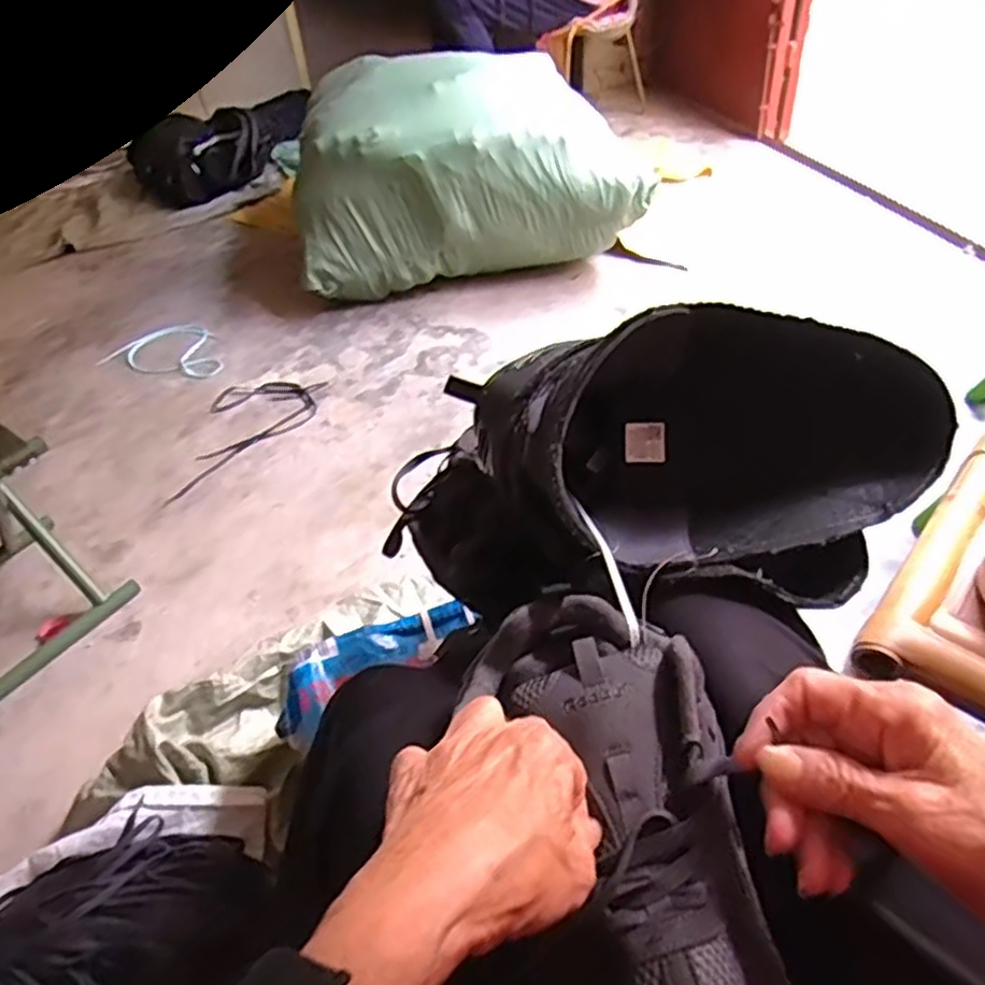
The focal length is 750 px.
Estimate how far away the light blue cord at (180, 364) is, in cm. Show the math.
Opposite edges: (103, 357), (222, 368)
Physical size: about 25.8 cm
Apparent size = sqrt((222 - 103)^2 + (368 - 357)^2) = 120 px
Distance from the camera = focal length * physical size / apparent size = 750 * 25.8 / 120 = 161.2 cm
